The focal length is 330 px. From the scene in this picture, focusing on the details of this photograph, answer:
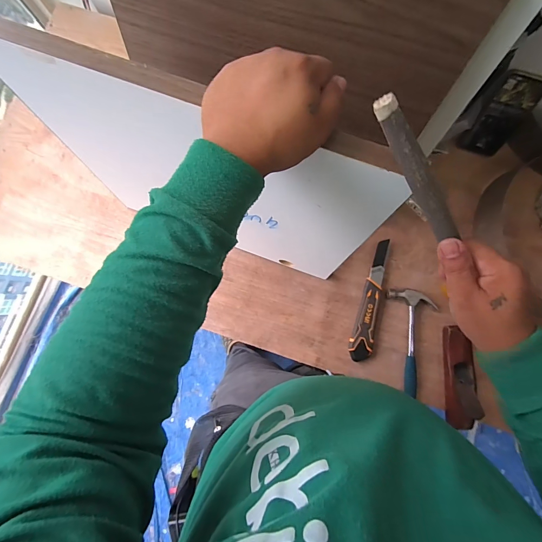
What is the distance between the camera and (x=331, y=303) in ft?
2.253

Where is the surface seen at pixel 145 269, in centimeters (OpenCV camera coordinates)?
(-8.6, -0.1, 22.4)

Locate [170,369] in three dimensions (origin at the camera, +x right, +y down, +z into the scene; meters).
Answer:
(-0.076, 0.074, 0.250)

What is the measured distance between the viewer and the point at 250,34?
0.413 metres

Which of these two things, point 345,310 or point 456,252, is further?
point 345,310

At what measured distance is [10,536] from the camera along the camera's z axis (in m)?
0.163

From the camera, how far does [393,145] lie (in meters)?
0.244

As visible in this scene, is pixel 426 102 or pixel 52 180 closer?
pixel 426 102

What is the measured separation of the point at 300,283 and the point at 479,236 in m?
0.382

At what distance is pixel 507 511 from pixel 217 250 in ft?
0.862

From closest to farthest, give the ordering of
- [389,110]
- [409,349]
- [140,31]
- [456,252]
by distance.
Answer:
[389,110]
[456,252]
[140,31]
[409,349]

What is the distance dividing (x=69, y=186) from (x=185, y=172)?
0.624 m

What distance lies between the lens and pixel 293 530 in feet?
0.577

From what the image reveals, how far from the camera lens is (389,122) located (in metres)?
0.230

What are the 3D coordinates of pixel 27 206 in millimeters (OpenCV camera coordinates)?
(-533, -143, 711)

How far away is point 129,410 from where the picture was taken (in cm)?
22.5

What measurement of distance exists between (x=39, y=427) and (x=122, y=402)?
0.046 meters

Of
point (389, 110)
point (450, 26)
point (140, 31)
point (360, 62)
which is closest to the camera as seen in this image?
point (389, 110)

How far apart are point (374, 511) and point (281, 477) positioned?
6.8 centimetres

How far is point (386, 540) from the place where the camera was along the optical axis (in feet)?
0.587

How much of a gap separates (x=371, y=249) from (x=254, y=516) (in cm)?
55.5

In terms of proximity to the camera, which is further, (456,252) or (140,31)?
(140,31)

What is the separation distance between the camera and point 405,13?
34.3cm
